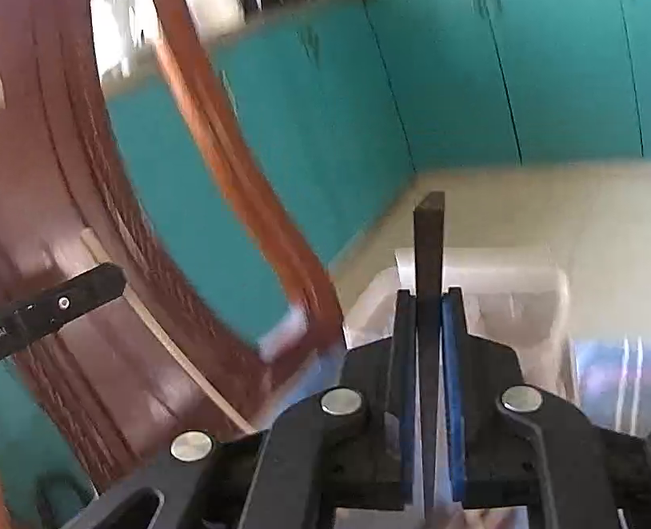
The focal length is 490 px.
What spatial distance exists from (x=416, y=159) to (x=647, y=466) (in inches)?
72.73

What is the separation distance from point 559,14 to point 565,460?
1500mm

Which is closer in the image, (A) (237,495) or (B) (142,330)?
(A) (237,495)

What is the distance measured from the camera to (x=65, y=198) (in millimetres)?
349

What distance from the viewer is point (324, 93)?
140.9cm

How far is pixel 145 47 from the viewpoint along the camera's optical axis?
40.16 inches

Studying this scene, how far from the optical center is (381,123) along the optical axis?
65.58 inches

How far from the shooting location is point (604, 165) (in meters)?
1.416

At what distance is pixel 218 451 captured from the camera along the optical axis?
0.078 m

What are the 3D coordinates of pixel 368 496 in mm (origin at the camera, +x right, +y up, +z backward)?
(5, -38, -74)

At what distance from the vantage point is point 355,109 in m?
1.540

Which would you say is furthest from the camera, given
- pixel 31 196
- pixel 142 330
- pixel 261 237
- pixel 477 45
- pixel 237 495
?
pixel 477 45

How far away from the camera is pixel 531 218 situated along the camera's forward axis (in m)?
1.405

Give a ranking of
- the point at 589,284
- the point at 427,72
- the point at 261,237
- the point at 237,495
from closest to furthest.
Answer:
the point at 237,495
the point at 261,237
the point at 589,284
the point at 427,72

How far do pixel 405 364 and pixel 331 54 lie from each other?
1478 mm

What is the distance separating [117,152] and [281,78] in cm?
98.5

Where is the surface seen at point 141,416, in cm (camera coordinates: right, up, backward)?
(-15.6, -12.9, -38.0)

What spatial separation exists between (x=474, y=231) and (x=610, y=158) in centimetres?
52.6

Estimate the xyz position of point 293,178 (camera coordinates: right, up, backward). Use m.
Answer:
(-0.090, 0.229, -1.330)

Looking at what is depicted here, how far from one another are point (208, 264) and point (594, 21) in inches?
49.43

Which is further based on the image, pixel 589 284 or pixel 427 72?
pixel 427 72

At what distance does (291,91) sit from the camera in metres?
1.298

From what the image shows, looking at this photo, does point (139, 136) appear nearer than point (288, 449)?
No
